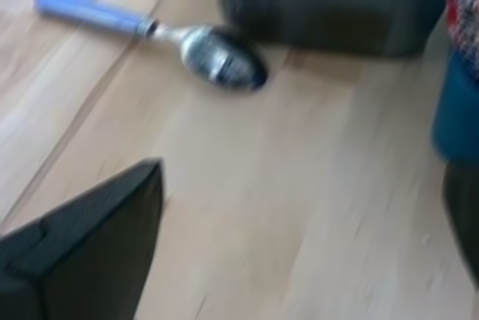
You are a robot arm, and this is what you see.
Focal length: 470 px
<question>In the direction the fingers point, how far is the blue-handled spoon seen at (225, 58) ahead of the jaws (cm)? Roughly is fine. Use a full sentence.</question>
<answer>The gripper's remaining advance to be level with the blue-handled spoon seen at (225, 58) is 16cm.</answer>
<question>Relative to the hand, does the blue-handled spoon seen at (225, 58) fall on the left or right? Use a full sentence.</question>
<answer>Relative to the end effector, the blue-handled spoon seen at (225, 58) falls on the left.</answer>
